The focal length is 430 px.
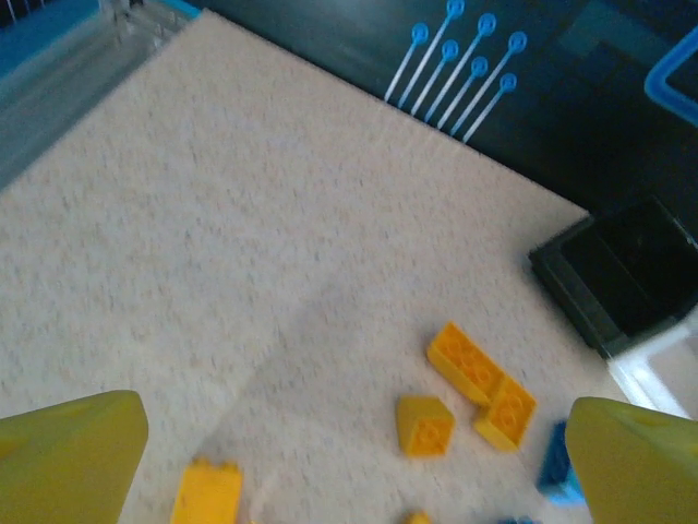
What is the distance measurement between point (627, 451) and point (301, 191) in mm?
344

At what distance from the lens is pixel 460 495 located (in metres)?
0.302

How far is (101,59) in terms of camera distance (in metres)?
0.411

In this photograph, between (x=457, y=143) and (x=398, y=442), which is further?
(x=457, y=143)

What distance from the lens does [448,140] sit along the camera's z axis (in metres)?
0.515

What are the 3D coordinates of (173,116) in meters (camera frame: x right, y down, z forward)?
(-0.158, -0.131, 0.382)

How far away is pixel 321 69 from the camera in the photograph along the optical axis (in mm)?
498

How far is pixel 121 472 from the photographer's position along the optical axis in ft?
0.281

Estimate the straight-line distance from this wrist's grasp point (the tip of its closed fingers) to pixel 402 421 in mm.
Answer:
228

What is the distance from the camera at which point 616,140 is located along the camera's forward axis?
0.483m

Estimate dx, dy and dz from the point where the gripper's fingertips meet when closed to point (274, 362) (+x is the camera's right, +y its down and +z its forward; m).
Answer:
(-0.054, 0.038, 0.209)

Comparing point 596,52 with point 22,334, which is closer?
point 22,334

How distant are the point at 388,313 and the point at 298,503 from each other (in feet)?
0.515

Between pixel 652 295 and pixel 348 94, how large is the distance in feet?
1.360

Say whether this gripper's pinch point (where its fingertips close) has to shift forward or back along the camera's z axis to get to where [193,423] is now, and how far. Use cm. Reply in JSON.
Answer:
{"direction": "forward", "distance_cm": 17.1}

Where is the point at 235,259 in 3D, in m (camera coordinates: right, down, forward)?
(-0.089, -0.002, 0.332)

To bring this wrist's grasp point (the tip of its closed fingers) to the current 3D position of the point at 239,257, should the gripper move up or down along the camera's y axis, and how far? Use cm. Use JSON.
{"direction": "up", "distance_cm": 3.8}

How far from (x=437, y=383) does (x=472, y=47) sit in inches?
13.60

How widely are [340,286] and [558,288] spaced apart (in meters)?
0.212

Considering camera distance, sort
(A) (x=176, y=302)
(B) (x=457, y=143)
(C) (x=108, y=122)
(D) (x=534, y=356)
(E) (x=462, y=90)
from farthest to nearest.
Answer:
(B) (x=457, y=143)
(E) (x=462, y=90)
(D) (x=534, y=356)
(C) (x=108, y=122)
(A) (x=176, y=302)

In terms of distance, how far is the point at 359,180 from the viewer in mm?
424

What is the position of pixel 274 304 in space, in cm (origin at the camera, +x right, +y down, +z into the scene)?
(-5.7, 3.2, 32.5)

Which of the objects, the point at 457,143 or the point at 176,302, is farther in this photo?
the point at 457,143

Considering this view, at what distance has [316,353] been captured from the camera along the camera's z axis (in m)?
0.317

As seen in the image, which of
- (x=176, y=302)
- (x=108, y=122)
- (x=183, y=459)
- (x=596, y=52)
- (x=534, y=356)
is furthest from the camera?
(x=596, y=52)

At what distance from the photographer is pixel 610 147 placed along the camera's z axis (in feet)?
1.616

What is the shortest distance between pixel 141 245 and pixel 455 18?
371mm
